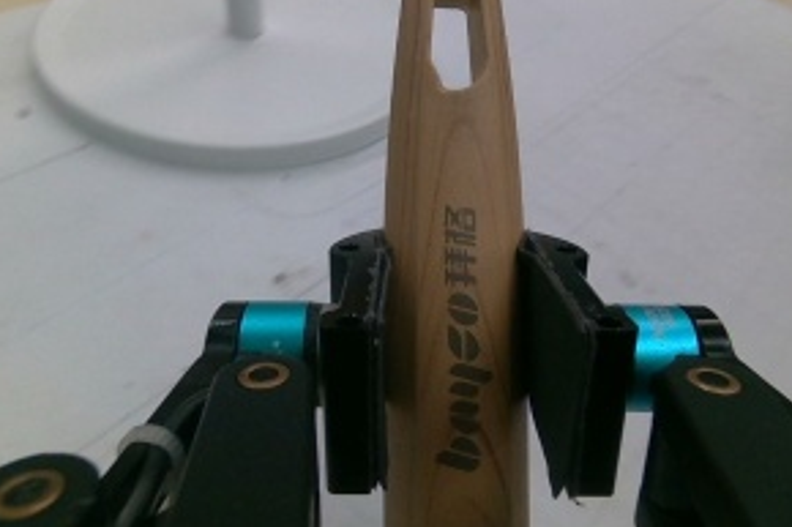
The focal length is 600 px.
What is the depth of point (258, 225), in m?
0.25
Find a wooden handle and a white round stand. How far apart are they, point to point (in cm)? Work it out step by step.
Wooden handle: at (454, 222), depth ≈ 8.8 cm
White round stand: at (189, 94), depth ≈ 28.5 cm
Difference in the image plane ≈ 13.0 cm
Depth difference = 28.5 - 8.8 = 19.7 cm
Distance = √(difference in the image plane² + depth difference²) = √(13.0² + 19.7²) = 23.6 cm
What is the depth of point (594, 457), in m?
0.08
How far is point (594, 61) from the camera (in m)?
0.38
